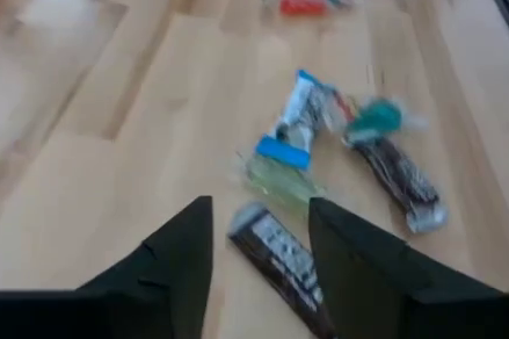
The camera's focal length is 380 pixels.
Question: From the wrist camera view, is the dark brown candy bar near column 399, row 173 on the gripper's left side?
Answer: No

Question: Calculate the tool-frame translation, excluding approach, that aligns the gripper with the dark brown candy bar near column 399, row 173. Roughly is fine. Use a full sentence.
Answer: The sideways and vertical offset from the gripper's axis to the dark brown candy bar near column 399, row 173 is 95 millimetres right and 39 millimetres down.

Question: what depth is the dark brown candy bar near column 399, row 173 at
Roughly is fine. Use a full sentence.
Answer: In this image, the depth of the dark brown candy bar near column 399, row 173 is roughly 231 millimetres.

